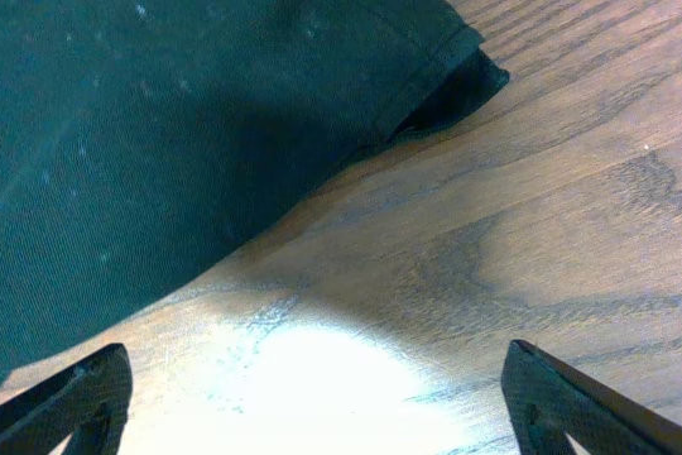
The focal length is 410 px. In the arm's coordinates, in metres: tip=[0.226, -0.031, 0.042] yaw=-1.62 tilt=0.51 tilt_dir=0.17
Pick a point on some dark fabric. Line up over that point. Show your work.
Dark fabric: at (133, 125)
Spot straight below the gripper: (332, 332)
Gap right in the image: about -0.076 m
Gap up in the image: about 0.076 m
Image right, in the arm's axes = (cos(yaw), sin(yaw)) = (cos(-1.62), sin(-1.62)) = (-0.049, -0.999)
Image up, in the arm's axes = (-sin(yaw), cos(yaw)) = (0.999, -0.049)
Move = gap right * image right + gap up * image up = -0.076 * (-0.049, -0.999) + 0.076 * (0.999, -0.049) = (0.080, 0.072) m
Target = tip + move = (0.226, -0.031) + (0.080, 0.072) = (0.306, 0.041) m
Length of the move = sqrt(0.080^2 + 0.072^2) = 0.108 m
Lined up before the move (within 0.02 m)? 0.108 >= 0.02, so no
